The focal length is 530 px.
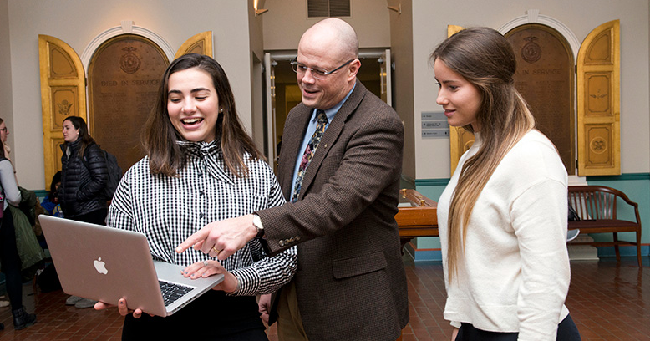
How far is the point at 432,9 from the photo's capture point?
7.01 metres

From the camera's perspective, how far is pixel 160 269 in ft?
5.22

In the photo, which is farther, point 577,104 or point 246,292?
point 577,104

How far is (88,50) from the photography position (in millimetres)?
6864

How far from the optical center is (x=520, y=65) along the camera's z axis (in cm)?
705

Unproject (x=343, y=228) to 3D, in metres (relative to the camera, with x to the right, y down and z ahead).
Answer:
(0.07, 0.21, 1.91)

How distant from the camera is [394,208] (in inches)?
79.2

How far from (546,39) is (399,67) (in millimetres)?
2225

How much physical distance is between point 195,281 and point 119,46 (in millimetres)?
6228

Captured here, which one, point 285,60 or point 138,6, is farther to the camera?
point 285,60

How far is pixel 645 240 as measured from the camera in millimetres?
7111

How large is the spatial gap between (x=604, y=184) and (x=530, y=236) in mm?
6622

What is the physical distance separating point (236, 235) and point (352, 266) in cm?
56

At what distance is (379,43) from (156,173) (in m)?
8.44

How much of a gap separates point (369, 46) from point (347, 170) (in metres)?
8.27

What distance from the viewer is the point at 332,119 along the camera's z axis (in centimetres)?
201

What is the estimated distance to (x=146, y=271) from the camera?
130cm

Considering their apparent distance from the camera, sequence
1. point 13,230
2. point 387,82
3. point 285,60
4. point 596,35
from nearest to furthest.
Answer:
point 13,230 < point 596,35 < point 387,82 < point 285,60

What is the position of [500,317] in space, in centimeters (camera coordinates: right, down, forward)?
(46, 39, 141)

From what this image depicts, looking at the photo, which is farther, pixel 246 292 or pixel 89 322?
pixel 89 322

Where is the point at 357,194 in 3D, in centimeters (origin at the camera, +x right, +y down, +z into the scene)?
(10, 8, 172)

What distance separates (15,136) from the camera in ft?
22.5

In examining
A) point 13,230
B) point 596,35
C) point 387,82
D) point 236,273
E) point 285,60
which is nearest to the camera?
point 236,273
